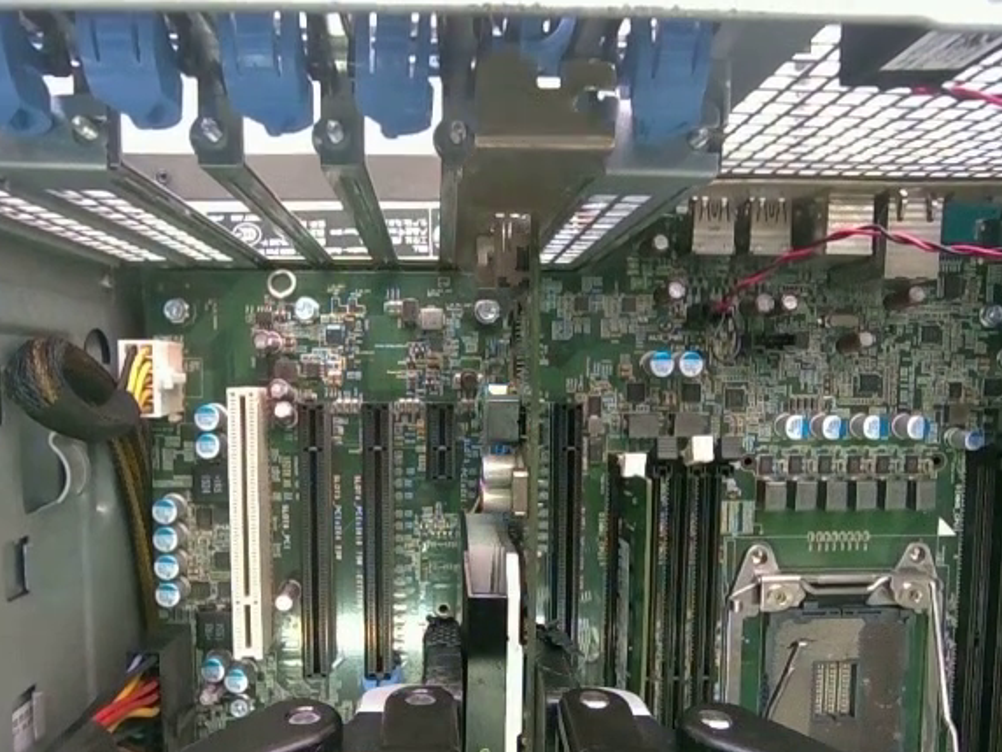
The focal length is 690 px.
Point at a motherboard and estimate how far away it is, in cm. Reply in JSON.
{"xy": [731, 512], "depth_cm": 23.2}
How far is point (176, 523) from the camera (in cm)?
22.3
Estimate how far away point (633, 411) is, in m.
0.229
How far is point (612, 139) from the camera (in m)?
0.114
